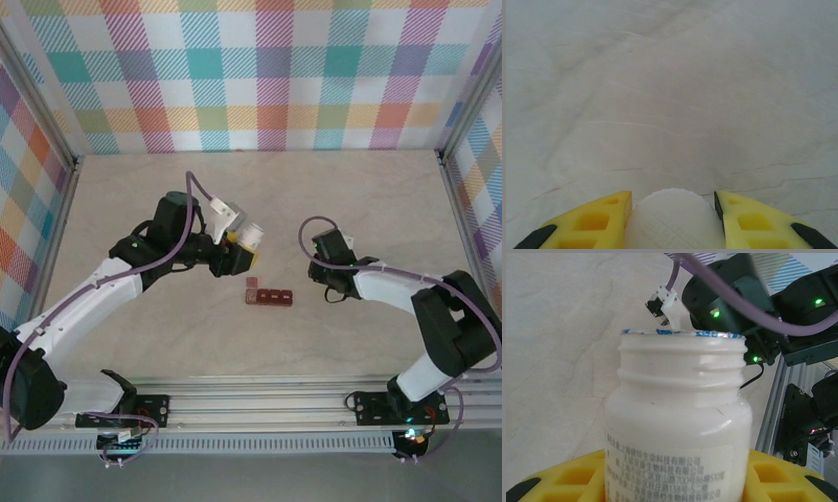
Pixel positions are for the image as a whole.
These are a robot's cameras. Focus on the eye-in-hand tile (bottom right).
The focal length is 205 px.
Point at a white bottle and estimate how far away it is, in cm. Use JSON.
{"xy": [677, 424], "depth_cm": 4.9}
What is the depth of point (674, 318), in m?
0.274
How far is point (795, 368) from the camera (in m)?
0.570
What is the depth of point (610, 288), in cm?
46.1
